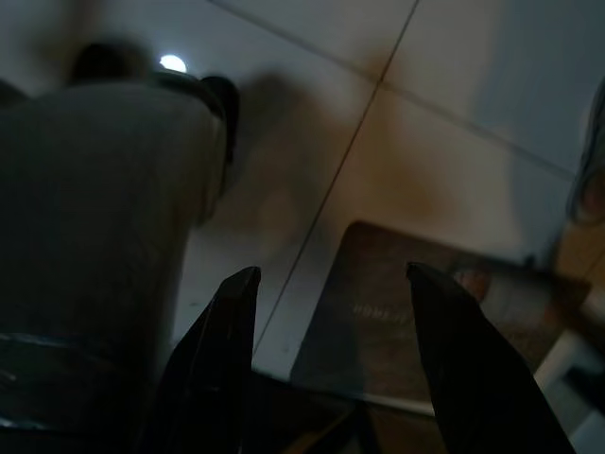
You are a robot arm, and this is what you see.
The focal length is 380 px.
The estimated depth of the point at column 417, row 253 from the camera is 64 cm.
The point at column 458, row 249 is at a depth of 64 cm.
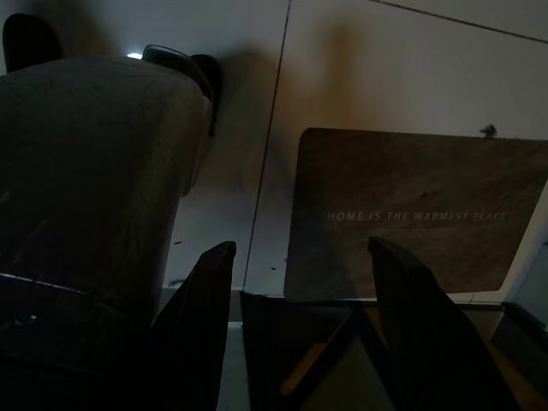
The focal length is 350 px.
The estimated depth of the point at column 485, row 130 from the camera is 60 cm.
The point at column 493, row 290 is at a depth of 76 cm.
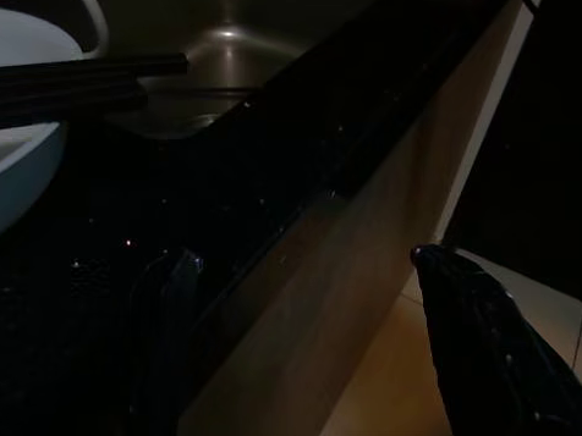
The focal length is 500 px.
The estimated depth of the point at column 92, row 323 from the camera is 15 cm.
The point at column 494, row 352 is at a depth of 7 cm.
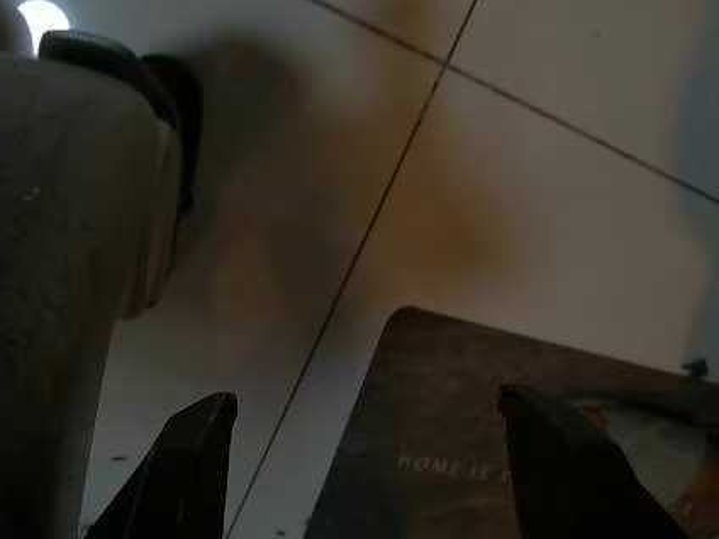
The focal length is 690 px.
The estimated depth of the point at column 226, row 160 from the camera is 55 cm.
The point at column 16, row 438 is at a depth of 8 cm.
